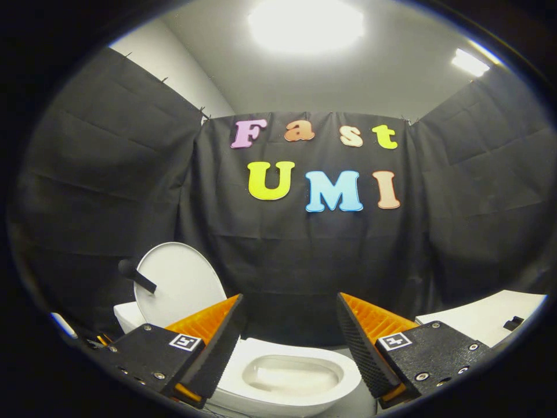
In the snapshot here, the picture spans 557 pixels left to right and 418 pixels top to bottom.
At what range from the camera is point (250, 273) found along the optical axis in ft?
3.605

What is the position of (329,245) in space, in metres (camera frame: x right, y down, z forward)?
(0.309, 0.255, 1.101)

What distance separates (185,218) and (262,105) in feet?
6.538

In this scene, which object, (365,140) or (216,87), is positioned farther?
(216,87)

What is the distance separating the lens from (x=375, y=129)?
1.249 metres

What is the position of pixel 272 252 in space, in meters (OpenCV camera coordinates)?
(-0.039, 0.301, 1.117)

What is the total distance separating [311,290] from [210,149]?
1.312 metres

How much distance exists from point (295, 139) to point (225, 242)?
942mm

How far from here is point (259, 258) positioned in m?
1.116

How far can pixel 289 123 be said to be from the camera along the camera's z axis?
132.6 centimetres

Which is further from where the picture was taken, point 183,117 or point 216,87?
point 216,87

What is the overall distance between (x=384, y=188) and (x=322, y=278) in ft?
2.605

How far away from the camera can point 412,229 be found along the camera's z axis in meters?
1.038

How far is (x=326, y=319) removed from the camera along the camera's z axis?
101.3 cm

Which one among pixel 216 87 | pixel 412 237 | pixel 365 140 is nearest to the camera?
pixel 412 237

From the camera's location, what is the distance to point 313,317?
1.022 meters

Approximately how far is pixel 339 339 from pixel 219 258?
106.1 centimetres

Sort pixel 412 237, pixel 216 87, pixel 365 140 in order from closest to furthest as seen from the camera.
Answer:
pixel 412 237 → pixel 365 140 → pixel 216 87

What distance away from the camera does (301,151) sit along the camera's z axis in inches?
49.57

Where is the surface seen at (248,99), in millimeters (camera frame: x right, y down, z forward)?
(-436, -1674, 2128)

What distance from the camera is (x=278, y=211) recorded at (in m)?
1.168

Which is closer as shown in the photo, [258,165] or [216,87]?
[258,165]

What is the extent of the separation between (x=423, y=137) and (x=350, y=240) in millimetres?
1138
